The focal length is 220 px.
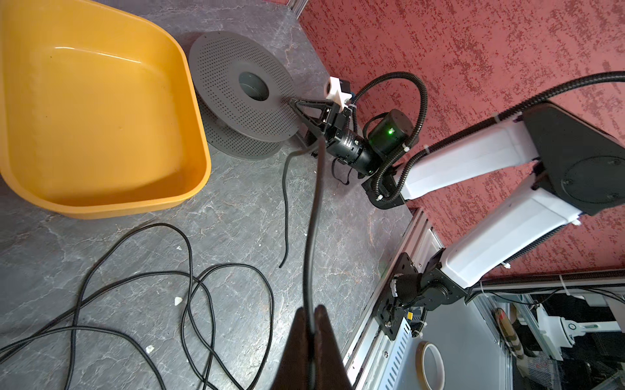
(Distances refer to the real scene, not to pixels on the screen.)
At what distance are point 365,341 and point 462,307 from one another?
0.444m

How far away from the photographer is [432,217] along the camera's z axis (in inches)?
28.46

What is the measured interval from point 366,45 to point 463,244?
0.558 metres

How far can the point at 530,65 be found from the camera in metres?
0.463

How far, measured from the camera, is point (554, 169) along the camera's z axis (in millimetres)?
257

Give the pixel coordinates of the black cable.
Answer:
[314, 202]

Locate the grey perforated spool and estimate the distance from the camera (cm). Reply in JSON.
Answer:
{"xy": [229, 67], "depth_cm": 35.6}

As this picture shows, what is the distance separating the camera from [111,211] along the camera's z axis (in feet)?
0.703

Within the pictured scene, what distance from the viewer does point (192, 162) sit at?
0.314m

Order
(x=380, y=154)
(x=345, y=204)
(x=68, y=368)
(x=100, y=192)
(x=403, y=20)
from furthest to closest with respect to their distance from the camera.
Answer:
(x=403, y=20), (x=345, y=204), (x=380, y=154), (x=100, y=192), (x=68, y=368)

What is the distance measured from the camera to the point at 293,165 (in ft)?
1.500

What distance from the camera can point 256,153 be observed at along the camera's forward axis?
412 millimetres

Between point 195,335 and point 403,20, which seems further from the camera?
point 403,20

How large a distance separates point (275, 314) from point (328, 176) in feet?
0.955

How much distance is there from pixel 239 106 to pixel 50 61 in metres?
0.221

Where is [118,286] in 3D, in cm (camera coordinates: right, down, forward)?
(-21.1, 9.6, 24.2)

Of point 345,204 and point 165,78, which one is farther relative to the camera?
point 345,204

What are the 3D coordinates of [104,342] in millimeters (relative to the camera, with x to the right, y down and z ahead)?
(-208, 142, 222)

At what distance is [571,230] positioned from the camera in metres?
0.536
